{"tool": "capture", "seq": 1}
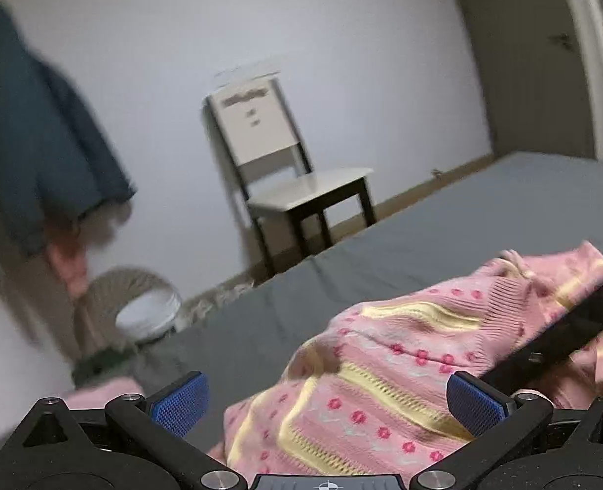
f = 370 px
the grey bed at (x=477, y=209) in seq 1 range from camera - 0.63 m
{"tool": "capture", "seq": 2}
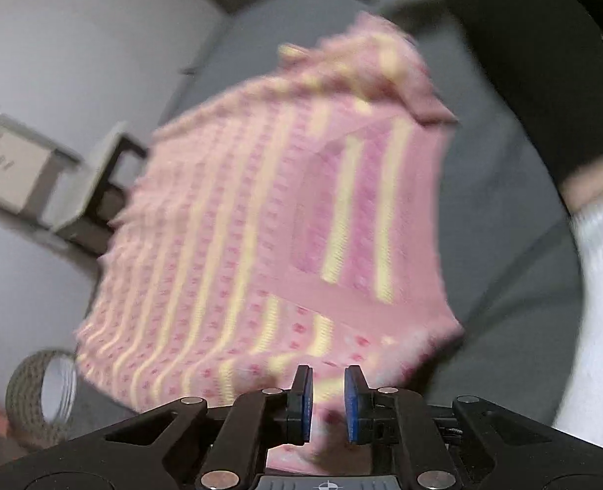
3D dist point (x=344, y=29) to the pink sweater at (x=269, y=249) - 0.39 m
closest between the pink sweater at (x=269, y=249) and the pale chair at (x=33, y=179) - the pink sweater
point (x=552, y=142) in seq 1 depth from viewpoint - 2.11 m
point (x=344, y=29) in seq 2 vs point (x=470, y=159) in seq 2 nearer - point (x=470, y=159) in seq 2
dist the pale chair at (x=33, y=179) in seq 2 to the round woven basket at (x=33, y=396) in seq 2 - 0.89 m
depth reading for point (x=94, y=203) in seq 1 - 1.09 m
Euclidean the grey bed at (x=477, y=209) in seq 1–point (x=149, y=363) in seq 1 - 0.59 m
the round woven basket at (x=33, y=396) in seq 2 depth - 1.16 m
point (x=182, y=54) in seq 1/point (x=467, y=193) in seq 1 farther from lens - point (x=182, y=54) in seq 1
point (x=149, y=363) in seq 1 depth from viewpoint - 0.47 m
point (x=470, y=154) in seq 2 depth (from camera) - 0.30 m
